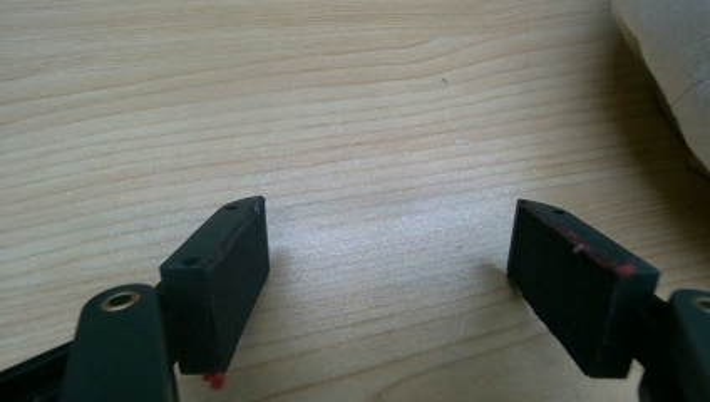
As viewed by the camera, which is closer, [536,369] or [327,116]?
[536,369]

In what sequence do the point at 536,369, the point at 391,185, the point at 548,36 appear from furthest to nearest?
the point at 548,36
the point at 391,185
the point at 536,369

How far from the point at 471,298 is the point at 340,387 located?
0.148 ft

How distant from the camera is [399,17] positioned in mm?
167

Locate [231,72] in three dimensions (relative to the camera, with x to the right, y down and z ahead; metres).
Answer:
(-0.050, -0.052, 0.147)

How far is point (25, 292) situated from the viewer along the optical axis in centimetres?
10.4

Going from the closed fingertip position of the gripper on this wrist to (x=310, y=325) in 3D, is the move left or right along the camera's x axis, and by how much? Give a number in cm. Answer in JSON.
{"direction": "left", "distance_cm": 2.2}

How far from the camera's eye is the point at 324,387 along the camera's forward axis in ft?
0.314

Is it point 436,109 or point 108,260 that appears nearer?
point 108,260

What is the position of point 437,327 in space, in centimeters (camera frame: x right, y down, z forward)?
(2.4, 3.6, 10.4)

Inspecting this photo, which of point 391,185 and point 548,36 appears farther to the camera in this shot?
point 548,36

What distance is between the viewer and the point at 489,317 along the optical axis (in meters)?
0.105

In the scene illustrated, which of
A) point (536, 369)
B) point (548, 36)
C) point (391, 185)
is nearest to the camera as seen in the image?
point (536, 369)

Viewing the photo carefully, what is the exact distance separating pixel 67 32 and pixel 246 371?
0.540ft

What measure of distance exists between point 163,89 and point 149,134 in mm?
23

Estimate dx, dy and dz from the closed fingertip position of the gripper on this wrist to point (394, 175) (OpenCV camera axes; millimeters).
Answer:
(4, -17, 12)

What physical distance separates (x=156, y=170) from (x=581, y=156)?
15.1 cm

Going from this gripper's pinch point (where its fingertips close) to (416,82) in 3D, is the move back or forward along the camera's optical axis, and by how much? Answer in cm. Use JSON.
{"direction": "forward", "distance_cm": 3.4}

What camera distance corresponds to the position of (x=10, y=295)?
10.3 cm

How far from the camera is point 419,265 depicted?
0.112m

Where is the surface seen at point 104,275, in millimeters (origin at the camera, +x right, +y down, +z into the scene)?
(-74, 22, 107)

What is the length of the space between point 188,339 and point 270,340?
0.126 feet

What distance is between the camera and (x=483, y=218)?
120mm

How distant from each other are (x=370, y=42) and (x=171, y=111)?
87 mm

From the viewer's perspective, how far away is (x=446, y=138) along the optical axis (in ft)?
0.439

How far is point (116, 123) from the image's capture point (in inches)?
5.25

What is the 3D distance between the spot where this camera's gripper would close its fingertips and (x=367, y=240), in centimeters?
0.8
